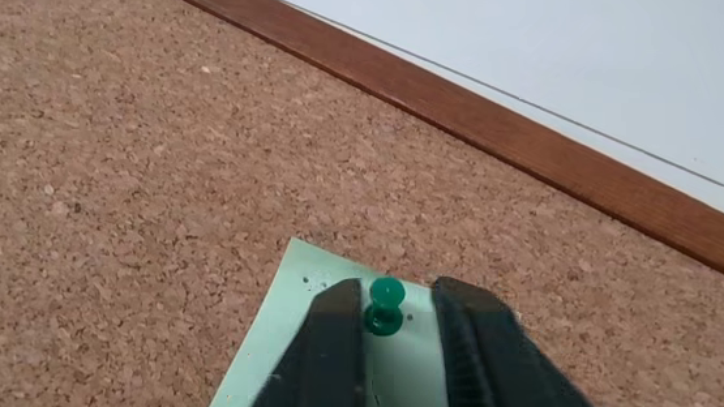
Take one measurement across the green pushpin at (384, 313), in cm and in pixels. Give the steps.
Real size ≈ 1.2 cm
Edges: (383, 336), (387, 277)
Size in pixels = √((387 − 383)² + (336 − 277)²) = 59 px
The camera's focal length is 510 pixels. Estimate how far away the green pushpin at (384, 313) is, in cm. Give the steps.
Distance from the camera = focal length × real size / size in pixels = 510 × 1.2 / 59 = 10.4 cm
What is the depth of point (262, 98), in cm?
14.3
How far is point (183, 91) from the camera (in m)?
0.142
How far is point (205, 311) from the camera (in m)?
0.105
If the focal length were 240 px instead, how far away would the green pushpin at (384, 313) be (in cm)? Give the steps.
Distance from the camera = focal length × real size / size in pixels = 240 × 1.2 / 59 = 4.9 cm
